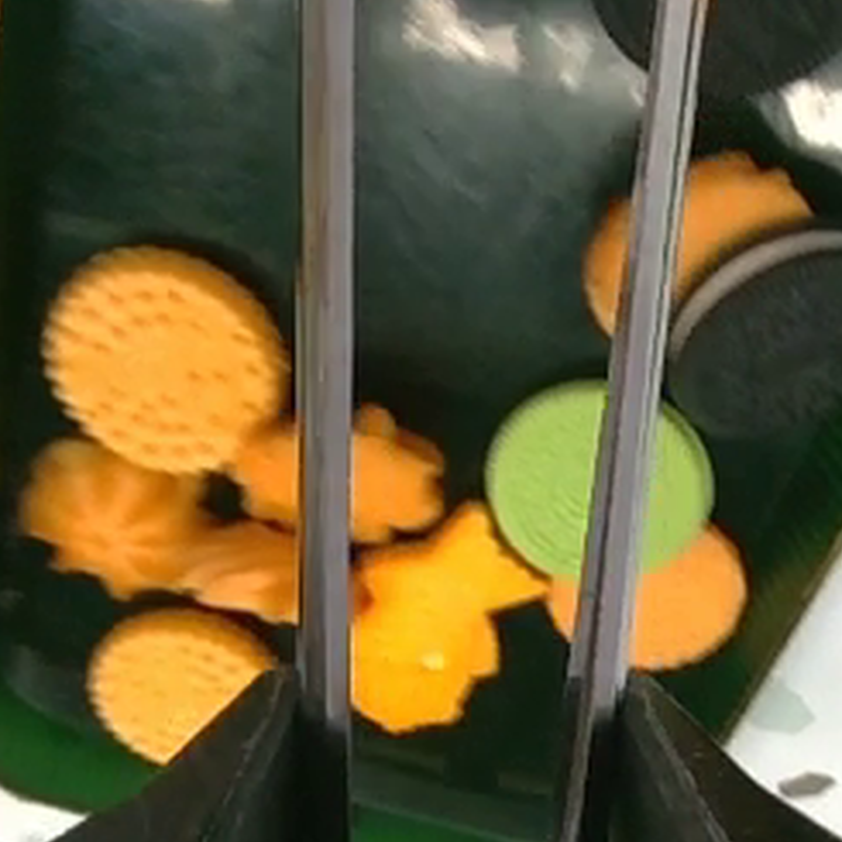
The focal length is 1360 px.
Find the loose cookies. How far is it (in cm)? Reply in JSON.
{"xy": [163, 359], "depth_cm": 27.0}
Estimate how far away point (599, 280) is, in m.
0.240
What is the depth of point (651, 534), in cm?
27.9
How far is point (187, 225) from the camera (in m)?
0.264
